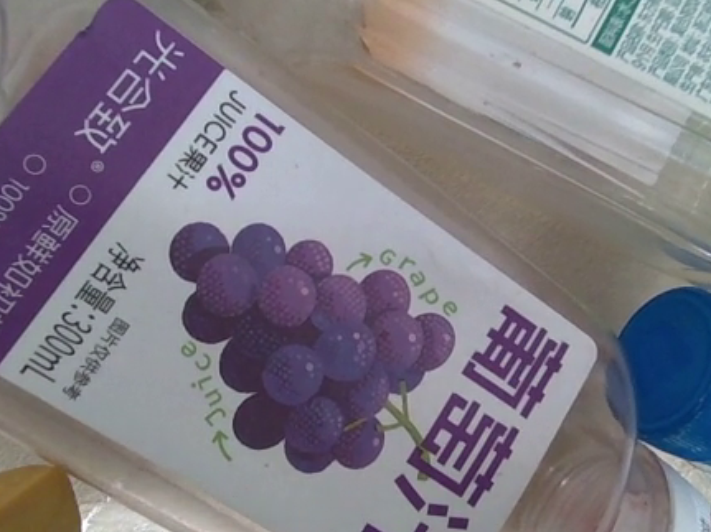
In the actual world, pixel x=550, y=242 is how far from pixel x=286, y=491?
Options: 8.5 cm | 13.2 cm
8.5 cm
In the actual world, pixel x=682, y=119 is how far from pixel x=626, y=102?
0.8 cm
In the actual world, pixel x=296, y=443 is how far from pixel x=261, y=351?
1.5 cm
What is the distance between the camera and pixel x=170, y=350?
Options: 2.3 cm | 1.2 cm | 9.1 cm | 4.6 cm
9.1 cm
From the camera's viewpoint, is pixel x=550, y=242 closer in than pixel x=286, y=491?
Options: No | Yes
No
